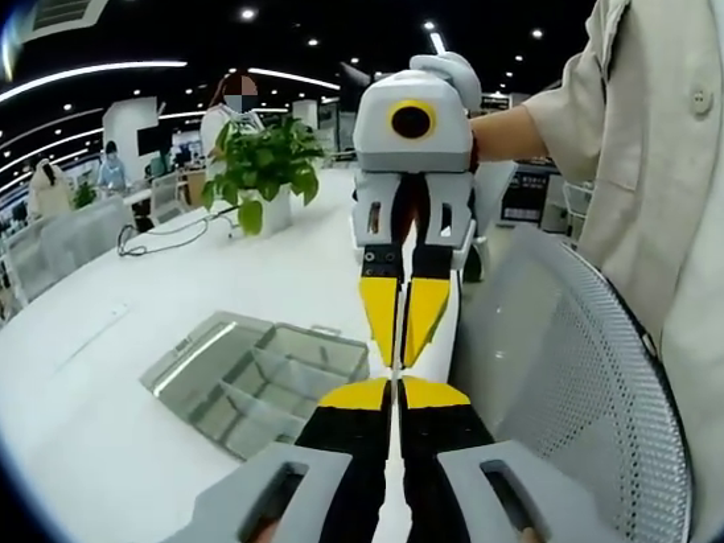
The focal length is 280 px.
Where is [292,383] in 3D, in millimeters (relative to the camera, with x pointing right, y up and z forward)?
(-78, -123, 283)

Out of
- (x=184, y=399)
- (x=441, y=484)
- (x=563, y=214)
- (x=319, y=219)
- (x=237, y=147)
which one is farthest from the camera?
(x=563, y=214)

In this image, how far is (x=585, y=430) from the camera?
109mm

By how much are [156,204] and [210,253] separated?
2590 mm

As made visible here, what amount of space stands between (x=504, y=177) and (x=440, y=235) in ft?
4.27

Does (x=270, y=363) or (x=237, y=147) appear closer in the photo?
(x=270, y=363)

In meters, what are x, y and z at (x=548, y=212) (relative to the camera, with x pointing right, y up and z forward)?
(1.890, 0.590, 2.325)

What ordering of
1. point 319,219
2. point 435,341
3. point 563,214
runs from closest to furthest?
point 435,341 → point 319,219 → point 563,214

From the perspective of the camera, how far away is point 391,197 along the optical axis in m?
0.18

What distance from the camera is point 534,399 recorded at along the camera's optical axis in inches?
6.92

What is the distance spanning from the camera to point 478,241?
1.10 meters

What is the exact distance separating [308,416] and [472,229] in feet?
0.74

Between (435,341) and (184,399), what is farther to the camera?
(435,341)

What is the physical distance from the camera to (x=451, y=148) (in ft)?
0.51

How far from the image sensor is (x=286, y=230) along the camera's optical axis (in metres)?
0.75

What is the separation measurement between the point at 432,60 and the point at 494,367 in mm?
281

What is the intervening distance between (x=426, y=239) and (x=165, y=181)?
131.27 inches

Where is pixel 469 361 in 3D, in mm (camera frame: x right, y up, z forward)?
(125, -109, 302)

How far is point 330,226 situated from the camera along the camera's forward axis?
76.2 cm

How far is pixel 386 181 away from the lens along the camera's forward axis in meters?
0.18

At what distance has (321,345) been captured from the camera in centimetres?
29.5

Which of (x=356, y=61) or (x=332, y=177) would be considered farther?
(x=356, y=61)

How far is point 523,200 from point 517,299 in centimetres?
306.9
